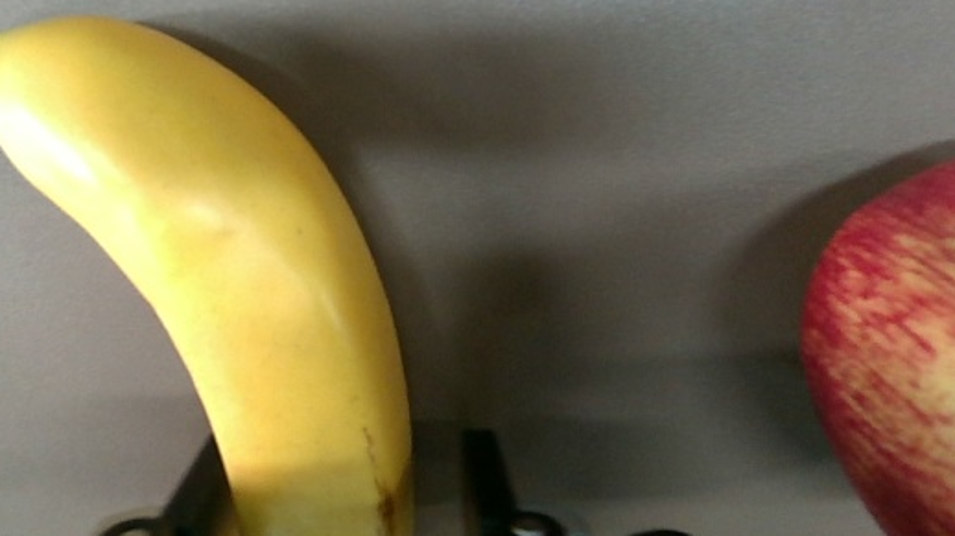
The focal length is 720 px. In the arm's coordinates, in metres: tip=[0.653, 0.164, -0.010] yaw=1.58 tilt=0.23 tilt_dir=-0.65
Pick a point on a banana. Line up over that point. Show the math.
Banana: at (168, 159)
Where the gripper would land: (353, 469)
Error right in the image ≈ -0.021 m
Error up in the image ≈ 0.079 m
Image right, in the arm's axes = (cos(yaw), sin(yaw)) = (cos(1.58), sin(1.58)) = (-0.009, 1.000)
Image up, in the arm's axes = (-sin(yaw), cos(yaw)) = (-1.000, -0.009)
Move = error right × image right + error up × image up = -0.021 × (-0.009, 1.000) + 0.079 × (-1.000, -0.009) = (-0.079, -0.022) m
Target = tip + move = (0.653, 0.164) + (-0.079, -0.022) = (0.574, 0.142) m
Length of the move = √((-0.079)² + (-0.022)²) = 0.082 m
Lined up to begin with (within 0.02 m)? 0.082 ≥ 0.02, so no
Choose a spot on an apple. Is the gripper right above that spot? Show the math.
Apple: at (895, 293)
Where the gripper would land: (353, 469)
Error right in the image ≈ 0.090 m
Error up in the image ≈ 0.061 m
Image right, in the arm's axes = (cos(yaw), sin(yaw)) = (cos(1.58), sin(1.58)) = (-0.009, 1.000)
Image up, in the arm's axes = (-sin(yaw), cos(yaw)) = (-1.000, -0.009)
Move = error right × image right + error up × image up = 0.090 × (-0.009, 1.000) + 0.061 × (-1.000, -0.009) = (-0.062, 0.089) m
Target = tip + move = (0.653, 0.164) + (-0.062, 0.089) = (0.591, 0.253) m
Length of the move = √((-0.062)² + 0.089²) = 0.108 m
Lined up (within 0.02 m)? 0.108 ≥ 0.02, so no
